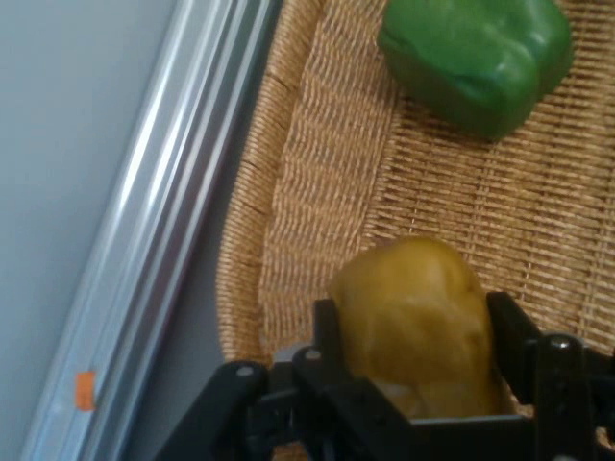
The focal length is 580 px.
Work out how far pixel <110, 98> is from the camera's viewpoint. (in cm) 37.4 centimeters
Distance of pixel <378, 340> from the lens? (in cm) 15.8 centimeters
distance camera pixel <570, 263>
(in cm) 27.5 centimeters
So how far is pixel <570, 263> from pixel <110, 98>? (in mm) 286 millimeters
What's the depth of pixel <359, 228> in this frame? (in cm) 30.8 centimeters
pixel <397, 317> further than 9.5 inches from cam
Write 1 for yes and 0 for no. 0
